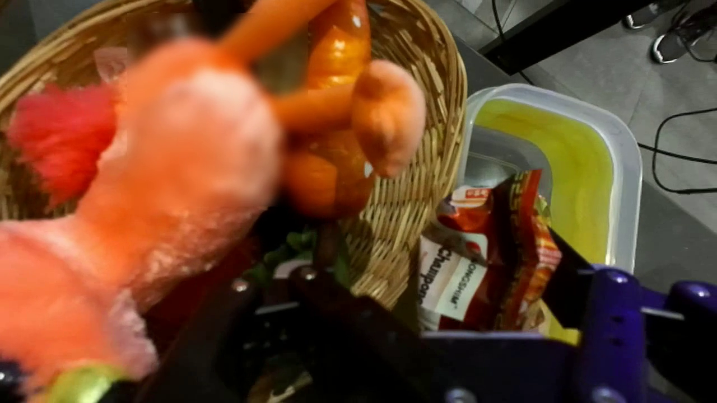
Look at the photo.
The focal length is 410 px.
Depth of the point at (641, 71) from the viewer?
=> About 156 centimetres
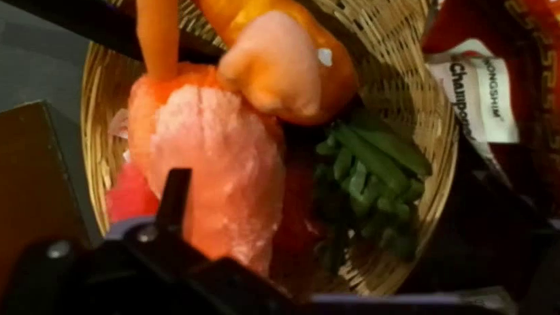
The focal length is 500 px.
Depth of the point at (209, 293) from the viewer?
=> About 9 centimetres
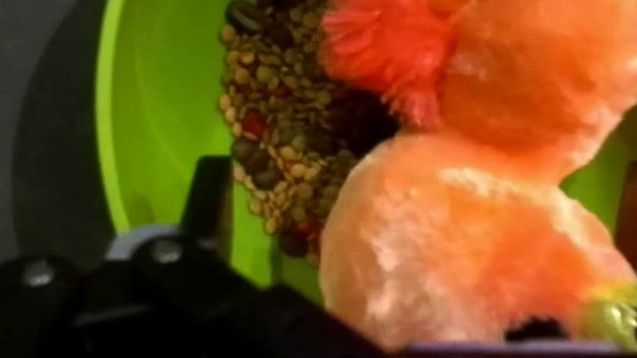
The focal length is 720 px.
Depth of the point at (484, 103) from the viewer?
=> About 18 centimetres
